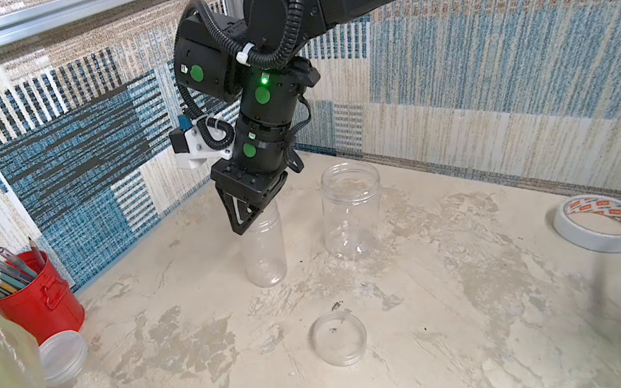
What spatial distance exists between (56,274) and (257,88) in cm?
39.4

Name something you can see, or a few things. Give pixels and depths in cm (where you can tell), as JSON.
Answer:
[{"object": "clear lid", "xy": [337, 339]}, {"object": "table", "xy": [471, 385], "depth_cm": 39.7}, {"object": "capped jar", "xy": [83, 385], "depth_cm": 34.9}, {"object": "red cup", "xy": [45, 297], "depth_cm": 43.8}, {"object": "wide jar", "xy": [350, 210], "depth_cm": 52.5}]

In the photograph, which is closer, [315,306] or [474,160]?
[315,306]

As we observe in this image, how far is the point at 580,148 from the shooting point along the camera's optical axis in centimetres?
64.8

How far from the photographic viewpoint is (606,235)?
52.2 centimetres

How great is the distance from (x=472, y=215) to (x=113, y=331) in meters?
0.569

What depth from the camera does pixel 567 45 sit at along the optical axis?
59.6cm

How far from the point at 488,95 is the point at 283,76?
0.453 m

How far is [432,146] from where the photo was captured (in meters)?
0.763

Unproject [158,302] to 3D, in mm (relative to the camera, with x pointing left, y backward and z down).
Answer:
(233, -496, 154)

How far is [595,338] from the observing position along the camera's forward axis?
43.7cm

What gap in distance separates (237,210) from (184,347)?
7.59 inches

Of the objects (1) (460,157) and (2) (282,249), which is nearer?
(2) (282,249)

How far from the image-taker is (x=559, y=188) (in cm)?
68.5

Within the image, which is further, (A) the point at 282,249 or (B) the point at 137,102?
(B) the point at 137,102

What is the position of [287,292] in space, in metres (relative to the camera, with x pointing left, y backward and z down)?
(0.037, -0.501, 0.133)

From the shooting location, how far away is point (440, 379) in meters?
0.401

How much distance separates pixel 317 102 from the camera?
2.779 feet
